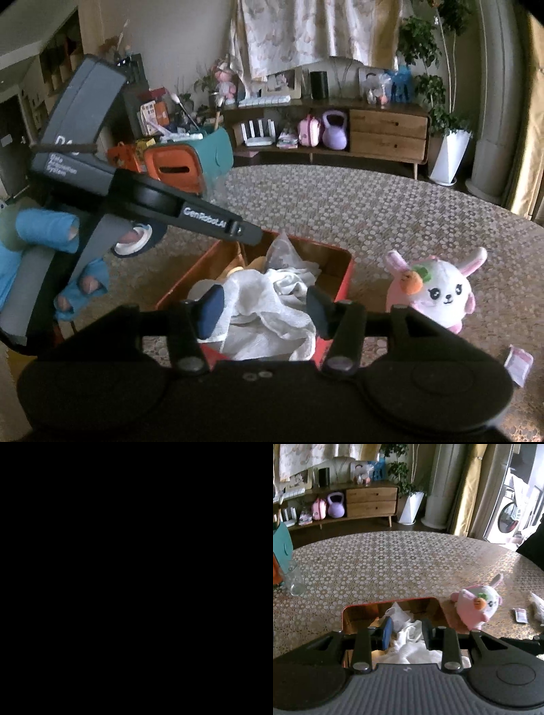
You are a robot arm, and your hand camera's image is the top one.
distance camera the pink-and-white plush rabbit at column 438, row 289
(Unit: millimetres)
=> 210 mm
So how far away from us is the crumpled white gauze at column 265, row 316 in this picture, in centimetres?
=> 23.6 cm
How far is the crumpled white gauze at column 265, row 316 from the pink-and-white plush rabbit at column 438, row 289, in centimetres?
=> 18.0 cm
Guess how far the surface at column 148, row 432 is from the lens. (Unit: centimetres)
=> 3.2 cm
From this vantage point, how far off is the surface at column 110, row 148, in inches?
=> 92.0 in
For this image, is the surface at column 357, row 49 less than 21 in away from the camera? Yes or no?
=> no
